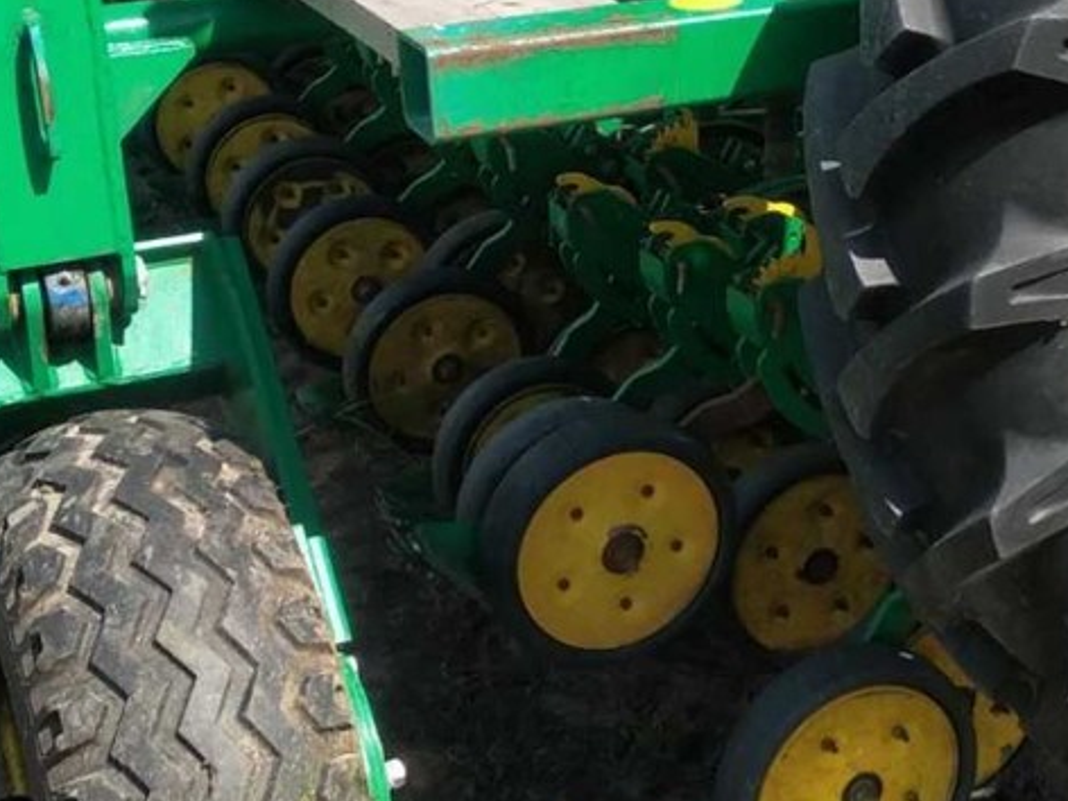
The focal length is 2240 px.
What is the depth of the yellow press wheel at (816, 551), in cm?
332.4
